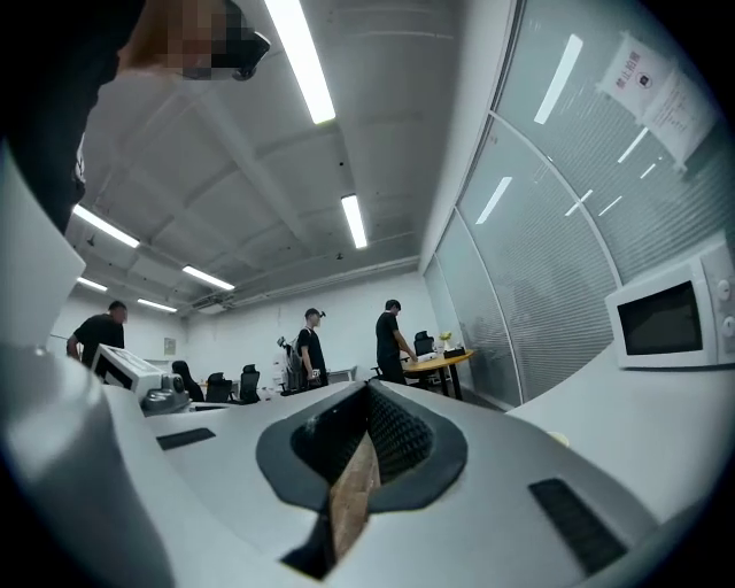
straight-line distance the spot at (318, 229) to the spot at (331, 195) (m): 0.9
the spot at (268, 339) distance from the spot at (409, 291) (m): 3.5
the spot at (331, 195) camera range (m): 2.7
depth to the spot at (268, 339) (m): 3.8
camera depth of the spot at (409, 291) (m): 3.8
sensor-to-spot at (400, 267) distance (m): 4.0
